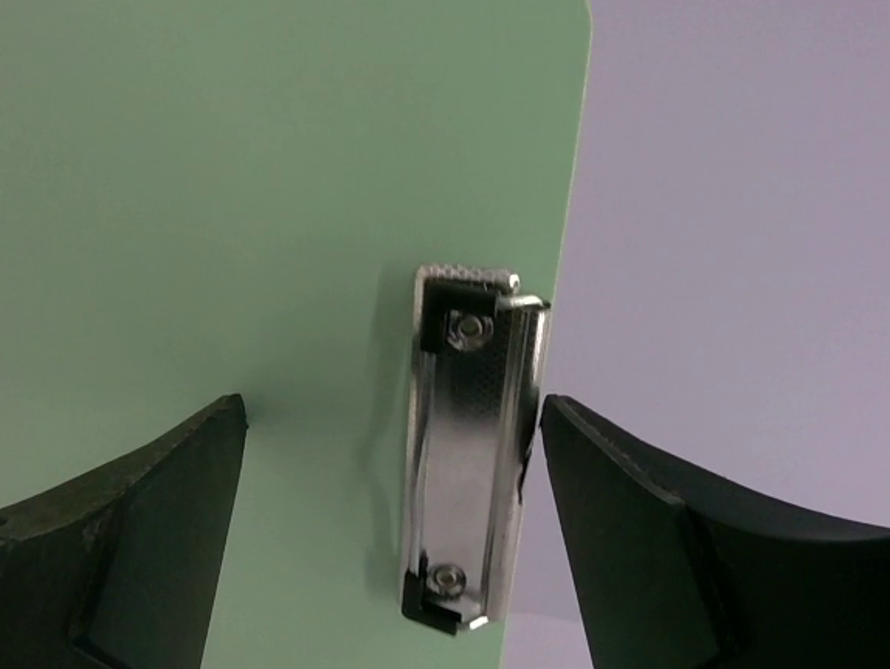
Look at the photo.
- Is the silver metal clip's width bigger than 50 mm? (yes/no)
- No.
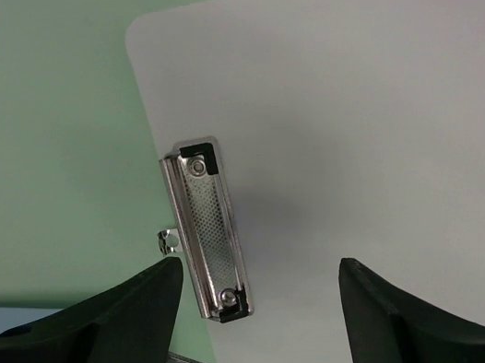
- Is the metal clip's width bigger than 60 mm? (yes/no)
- No.
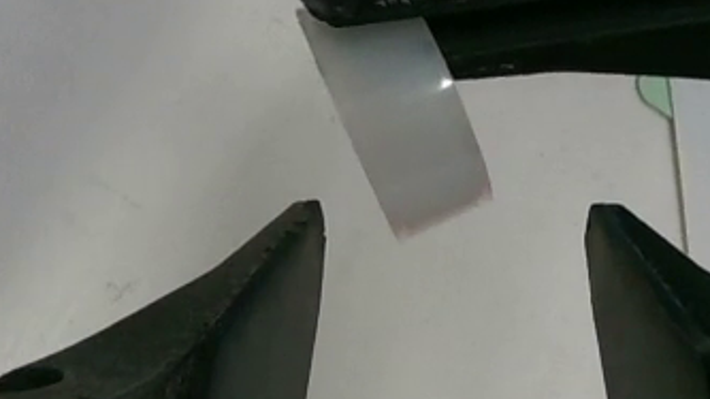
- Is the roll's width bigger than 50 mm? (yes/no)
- No.
